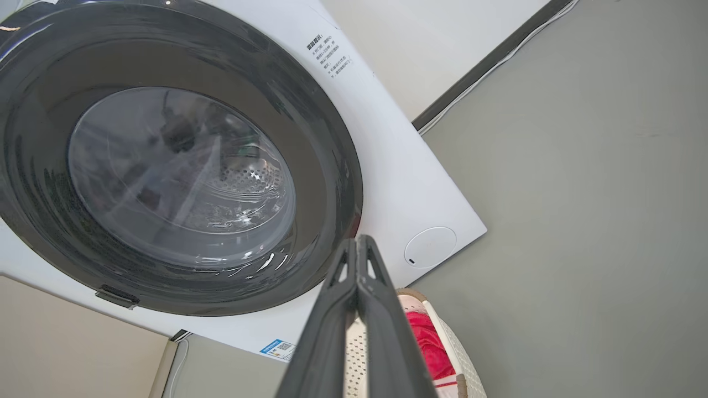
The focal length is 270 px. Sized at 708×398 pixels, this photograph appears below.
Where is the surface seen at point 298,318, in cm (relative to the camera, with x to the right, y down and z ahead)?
(-11.9, 25.5, 58.2)

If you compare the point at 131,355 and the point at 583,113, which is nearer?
the point at 583,113

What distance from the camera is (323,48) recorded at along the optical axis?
0.31 m

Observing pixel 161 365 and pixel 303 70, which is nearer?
pixel 303 70

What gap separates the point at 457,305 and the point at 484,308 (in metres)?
0.05

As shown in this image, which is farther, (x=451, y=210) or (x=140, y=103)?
(x=451, y=210)

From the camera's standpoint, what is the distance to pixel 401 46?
0.73 meters

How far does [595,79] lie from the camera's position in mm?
568

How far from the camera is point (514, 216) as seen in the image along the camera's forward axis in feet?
1.73

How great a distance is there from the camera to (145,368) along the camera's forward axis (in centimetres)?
115.0

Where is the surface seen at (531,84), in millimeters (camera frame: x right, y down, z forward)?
(466, -305, 696)

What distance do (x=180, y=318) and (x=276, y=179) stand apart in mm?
368

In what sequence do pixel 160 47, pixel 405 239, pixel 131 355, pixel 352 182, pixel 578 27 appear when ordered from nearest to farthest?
1. pixel 160 47
2. pixel 352 182
3. pixel 405 239
4. pixel 578 27
5. pixel 131 355

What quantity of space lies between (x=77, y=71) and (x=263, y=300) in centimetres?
40.5

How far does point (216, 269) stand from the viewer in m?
0.47

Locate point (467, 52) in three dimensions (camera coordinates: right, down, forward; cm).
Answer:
(32.8, -42.6, 76.9)

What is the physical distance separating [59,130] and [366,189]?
0.39 meters

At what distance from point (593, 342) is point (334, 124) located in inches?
17.41

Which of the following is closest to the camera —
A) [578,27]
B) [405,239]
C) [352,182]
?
[352,182]

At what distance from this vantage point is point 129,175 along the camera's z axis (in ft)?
1.23

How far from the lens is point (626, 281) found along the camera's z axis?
356 millimetres

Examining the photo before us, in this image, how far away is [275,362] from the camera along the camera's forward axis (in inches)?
31.05
